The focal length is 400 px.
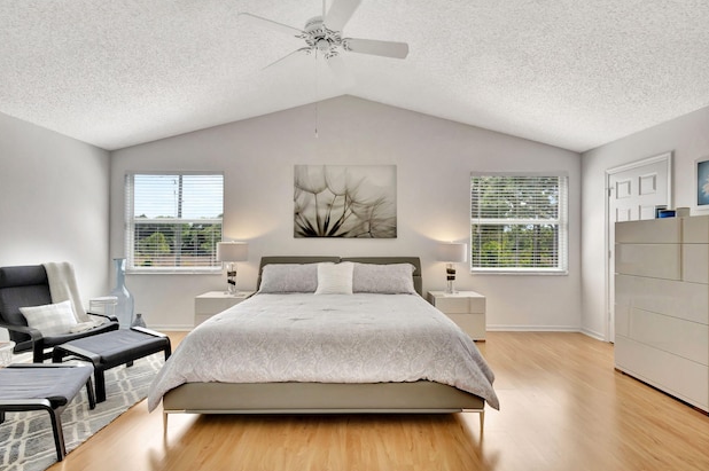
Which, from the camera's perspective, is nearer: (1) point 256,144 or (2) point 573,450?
(2) point 573,450

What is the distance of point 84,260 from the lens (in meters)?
4.95

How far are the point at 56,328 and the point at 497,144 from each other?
17.5 feet

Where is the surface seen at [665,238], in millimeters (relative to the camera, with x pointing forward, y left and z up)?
(3222, -2524, -28)

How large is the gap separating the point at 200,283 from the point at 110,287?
1.22m

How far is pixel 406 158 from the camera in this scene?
17.8 feet

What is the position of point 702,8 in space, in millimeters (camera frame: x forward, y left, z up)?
(2422, -2118, 1381)

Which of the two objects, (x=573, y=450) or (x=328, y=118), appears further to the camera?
(x=328, y=118)

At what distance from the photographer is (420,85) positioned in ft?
14.9

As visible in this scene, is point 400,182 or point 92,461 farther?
point 400,182

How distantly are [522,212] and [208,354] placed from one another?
14.7 ft

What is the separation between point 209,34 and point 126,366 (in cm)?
310

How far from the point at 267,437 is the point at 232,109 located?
3.88 m

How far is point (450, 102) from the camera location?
190 inches

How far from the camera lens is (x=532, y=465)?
7.07ft

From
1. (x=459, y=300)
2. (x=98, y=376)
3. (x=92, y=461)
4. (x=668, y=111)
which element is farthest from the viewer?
(x=459, y=300)

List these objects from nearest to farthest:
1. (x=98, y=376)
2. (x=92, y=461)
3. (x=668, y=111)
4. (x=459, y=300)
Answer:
(x=92, y=461) → (x=98, y=376) → (x=668, y=111) → (x=459, y=300)

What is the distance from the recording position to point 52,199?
4.44 metres

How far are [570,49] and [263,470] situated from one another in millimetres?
3626

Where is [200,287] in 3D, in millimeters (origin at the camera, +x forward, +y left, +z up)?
(5424, 2074, -695)

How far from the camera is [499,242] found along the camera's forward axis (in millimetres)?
5484

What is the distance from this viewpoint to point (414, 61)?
401cm

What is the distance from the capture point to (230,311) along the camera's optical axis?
10.9 feet
